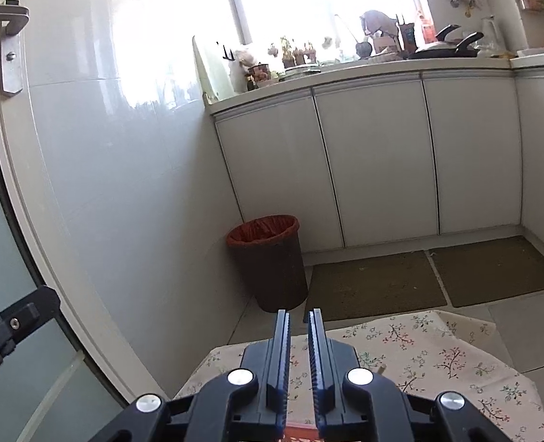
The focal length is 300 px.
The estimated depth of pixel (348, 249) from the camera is 47.7 inches.
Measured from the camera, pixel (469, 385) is 12.2 inches away.
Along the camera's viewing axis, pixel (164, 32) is 32.9 inches out.
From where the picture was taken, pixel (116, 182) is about 24.5 inches away.
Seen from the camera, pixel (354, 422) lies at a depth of 2.3 inches.
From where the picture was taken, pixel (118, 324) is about 21.6 inches away.
